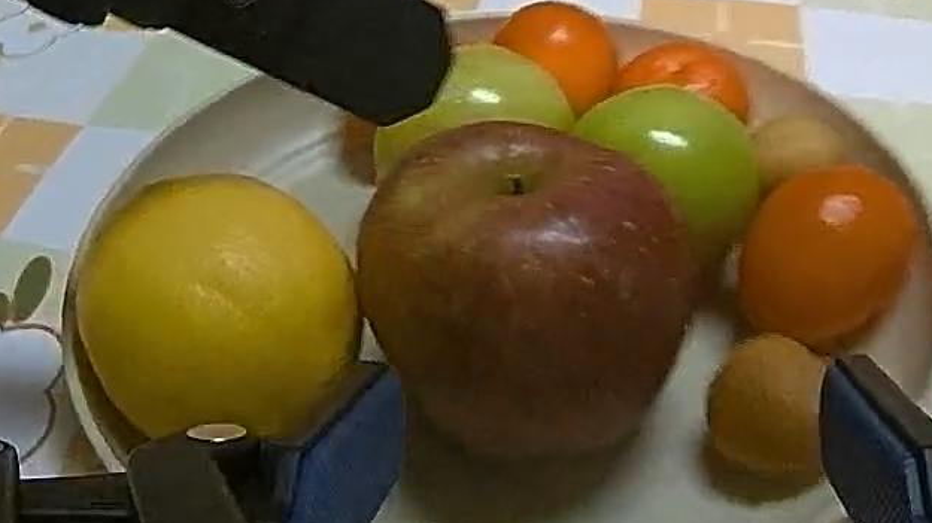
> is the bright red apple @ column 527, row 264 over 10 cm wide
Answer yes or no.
no
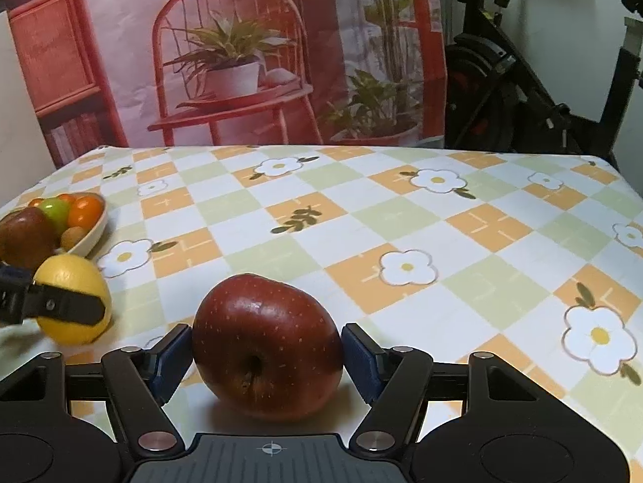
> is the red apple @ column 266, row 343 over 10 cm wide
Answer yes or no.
no
